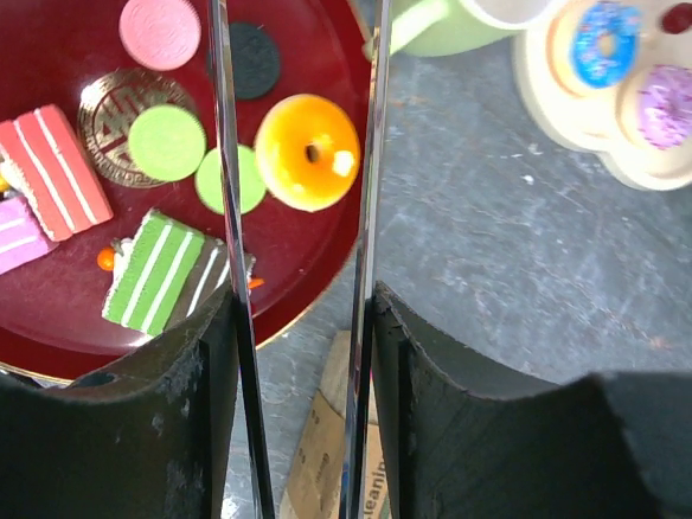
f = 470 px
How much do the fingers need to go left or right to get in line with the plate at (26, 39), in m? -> Left: 0.154 metres.
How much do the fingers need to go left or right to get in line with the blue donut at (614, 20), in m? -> Right: 0.232 metres.
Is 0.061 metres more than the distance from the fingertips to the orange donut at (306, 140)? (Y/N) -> N.
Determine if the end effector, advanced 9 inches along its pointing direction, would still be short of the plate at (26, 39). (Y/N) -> N.
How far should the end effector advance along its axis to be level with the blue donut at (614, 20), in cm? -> 25.8 centimetres.
